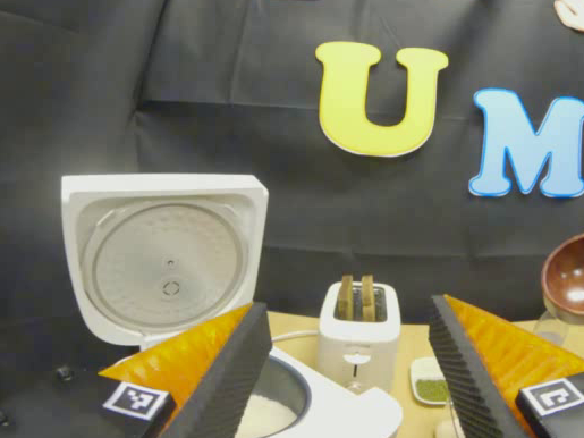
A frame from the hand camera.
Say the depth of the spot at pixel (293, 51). roughly 898 millimeters
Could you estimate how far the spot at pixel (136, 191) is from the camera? roughly 356 millimeters
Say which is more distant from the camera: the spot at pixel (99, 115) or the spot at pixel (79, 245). the spot at pixel (99, 115)
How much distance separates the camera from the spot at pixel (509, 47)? roughly 762 millimeters
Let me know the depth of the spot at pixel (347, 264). roughly 985 millimeters
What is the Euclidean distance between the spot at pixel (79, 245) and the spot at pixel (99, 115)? roughly 672 millimeters
